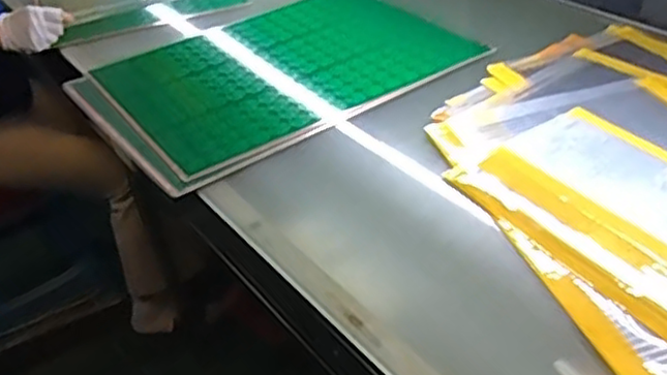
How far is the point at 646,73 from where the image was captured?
1016mm

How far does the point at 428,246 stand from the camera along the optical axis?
2.533ft

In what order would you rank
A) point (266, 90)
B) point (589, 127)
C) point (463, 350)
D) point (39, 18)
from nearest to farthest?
1. point (463, 350)
2. point (589, 127)
3. point (266, 90)
4. point (39, 18)

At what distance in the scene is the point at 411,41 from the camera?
45.66 inches

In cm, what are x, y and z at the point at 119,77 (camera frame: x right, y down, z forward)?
(-34.9, -17.8, 111.1)

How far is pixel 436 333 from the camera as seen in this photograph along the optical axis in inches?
26.11

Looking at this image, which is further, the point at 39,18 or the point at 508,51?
the point at 508,51

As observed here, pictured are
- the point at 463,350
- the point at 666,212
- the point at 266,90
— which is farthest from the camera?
the point at 266,90

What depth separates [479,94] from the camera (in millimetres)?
1004

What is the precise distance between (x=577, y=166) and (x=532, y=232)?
14.2cm

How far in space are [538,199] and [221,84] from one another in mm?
515

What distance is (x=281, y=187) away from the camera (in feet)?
2.86

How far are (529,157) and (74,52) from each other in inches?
34.14

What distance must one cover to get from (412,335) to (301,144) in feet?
1.25

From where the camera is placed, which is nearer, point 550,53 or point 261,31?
point 550,53

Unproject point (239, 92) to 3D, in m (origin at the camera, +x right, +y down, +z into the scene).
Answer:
(-0.143, -0.143, 1.036)

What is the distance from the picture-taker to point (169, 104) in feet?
3.35

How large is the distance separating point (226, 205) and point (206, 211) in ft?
0.13

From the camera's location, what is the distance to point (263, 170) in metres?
0.90

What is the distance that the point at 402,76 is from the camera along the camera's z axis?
1.06 meters

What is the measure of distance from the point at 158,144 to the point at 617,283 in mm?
607

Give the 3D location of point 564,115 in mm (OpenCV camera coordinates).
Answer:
(307, -96, 922)

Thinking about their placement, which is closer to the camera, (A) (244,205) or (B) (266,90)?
(A) (244,205)
